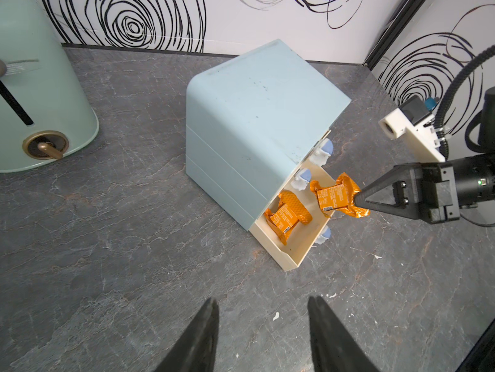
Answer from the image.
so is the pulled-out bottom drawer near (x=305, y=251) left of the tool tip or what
no

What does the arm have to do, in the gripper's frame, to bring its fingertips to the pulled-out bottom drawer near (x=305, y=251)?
58 millimeters right, 114 millimeters down and 156 millimeters forward

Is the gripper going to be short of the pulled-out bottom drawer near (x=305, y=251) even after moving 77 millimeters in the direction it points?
yes

